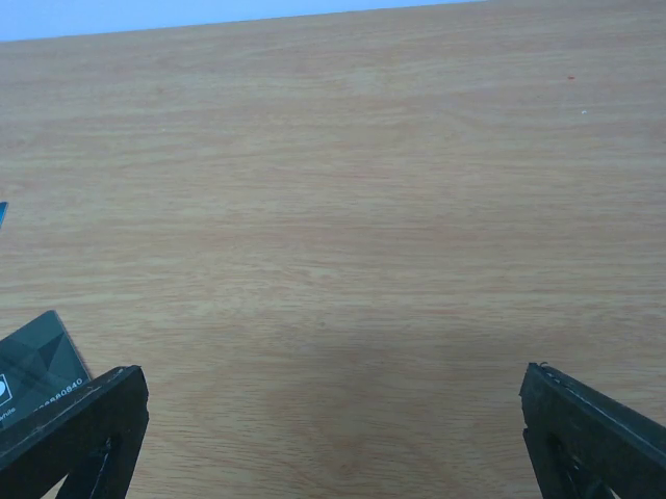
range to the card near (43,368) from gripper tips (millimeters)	150
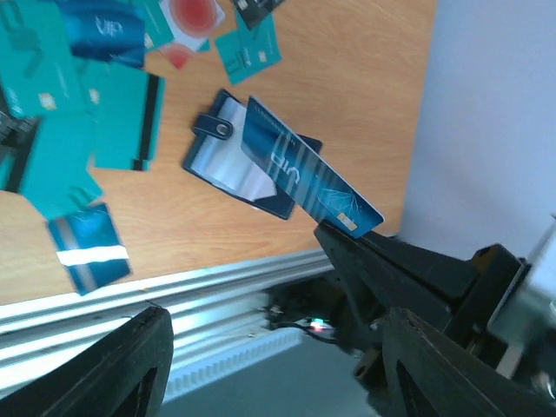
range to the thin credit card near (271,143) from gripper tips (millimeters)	106
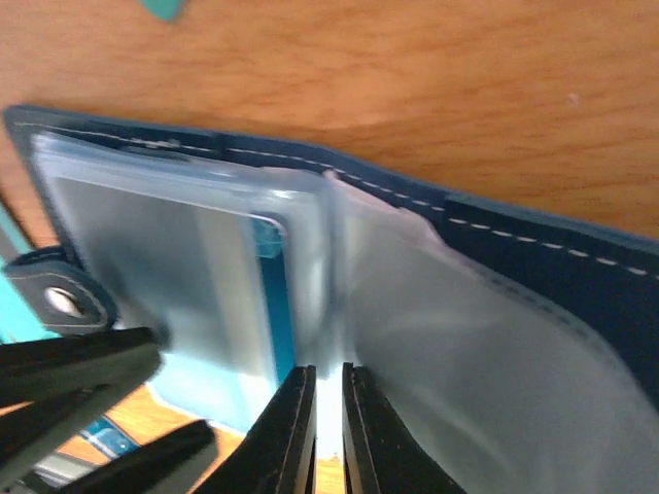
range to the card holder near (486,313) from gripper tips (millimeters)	42
